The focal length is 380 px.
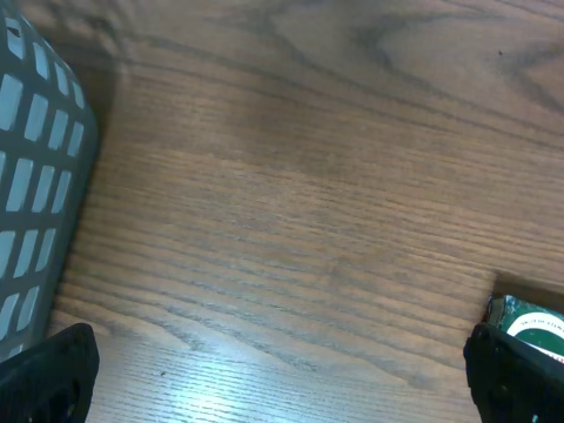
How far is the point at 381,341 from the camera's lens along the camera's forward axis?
27.7 cm

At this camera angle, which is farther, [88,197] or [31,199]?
[88,197]

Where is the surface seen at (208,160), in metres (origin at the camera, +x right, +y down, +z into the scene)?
(-0.055, -0.038, 0.286)

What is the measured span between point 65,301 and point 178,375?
10.0 centimetres

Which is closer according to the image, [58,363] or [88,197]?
[58,363]

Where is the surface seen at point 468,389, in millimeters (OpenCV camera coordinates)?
(135, 129, 275)

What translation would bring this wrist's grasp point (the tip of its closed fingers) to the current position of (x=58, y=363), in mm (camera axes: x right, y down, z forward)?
(-46, -1, -14)

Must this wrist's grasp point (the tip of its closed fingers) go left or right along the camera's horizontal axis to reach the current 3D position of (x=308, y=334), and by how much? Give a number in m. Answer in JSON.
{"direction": "right", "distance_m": 0.021}

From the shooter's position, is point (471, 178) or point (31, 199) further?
point (471, 178)

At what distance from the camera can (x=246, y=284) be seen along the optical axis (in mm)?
280

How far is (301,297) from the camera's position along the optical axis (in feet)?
0.92

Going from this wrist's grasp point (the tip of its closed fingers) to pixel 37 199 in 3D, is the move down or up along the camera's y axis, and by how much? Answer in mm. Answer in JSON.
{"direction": "up", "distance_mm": 41}

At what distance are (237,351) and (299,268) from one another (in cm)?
7.5

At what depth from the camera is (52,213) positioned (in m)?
0.23

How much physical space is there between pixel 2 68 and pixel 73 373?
0.452ft

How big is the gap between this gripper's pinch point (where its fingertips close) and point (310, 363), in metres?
0.20

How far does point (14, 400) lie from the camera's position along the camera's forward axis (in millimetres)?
69

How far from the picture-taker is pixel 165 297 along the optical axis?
0.917 ft

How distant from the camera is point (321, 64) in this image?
0.953ft

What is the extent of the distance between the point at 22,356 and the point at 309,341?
0.23 meters

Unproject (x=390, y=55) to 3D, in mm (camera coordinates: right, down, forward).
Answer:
(83, -119, 291)

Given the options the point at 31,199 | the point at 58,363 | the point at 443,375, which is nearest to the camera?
the point at 58,363

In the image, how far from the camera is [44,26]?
11.51 inches

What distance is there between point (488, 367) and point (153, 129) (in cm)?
26.7

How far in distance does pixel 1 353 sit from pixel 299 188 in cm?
20.7

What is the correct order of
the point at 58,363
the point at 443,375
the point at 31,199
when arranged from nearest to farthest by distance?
the point at 58,363 → the point at 31,199 → the point at 443,375

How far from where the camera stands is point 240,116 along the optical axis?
0.945ft
